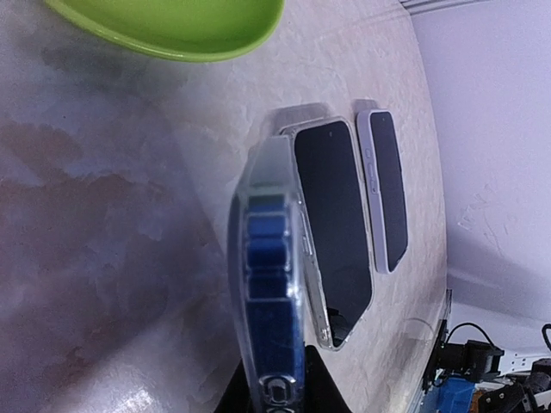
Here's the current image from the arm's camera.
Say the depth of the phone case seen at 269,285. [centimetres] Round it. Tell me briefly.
I'd estimate 6 centimeters.

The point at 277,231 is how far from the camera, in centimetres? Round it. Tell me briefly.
Roughly 5 centimeters from the viewpoint.

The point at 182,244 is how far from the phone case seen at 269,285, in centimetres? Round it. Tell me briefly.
Straight line: 7 centimeters.

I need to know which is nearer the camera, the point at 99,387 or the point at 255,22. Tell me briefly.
Looks like the point at 99,387.

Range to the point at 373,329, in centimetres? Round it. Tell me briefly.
Maybe 27 centimeters.

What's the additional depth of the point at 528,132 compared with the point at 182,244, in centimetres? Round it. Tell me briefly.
The point at 528,132 is 38 centimeters farther back.

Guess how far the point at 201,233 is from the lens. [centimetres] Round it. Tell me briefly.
Approximately 12 centimeters.

